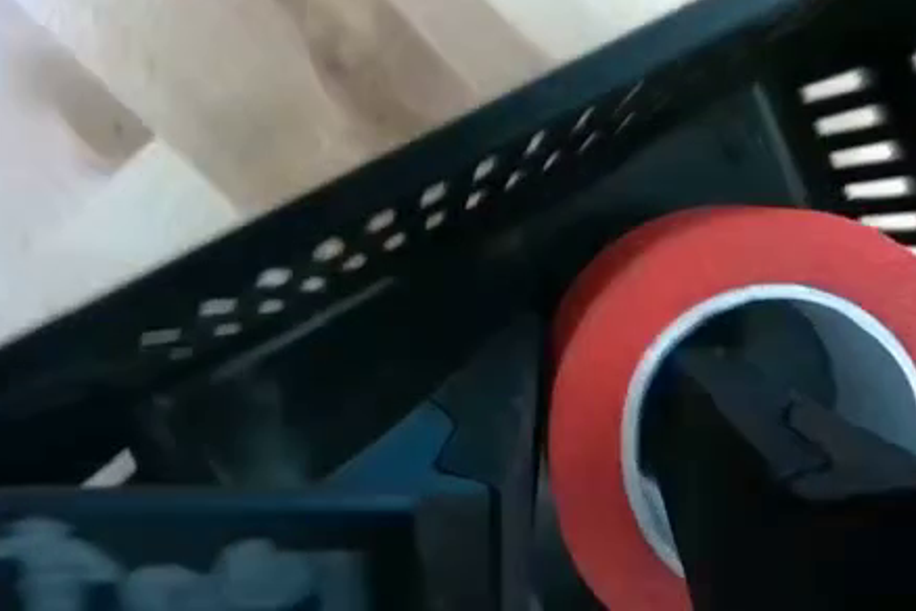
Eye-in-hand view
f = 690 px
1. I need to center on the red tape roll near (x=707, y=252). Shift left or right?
right
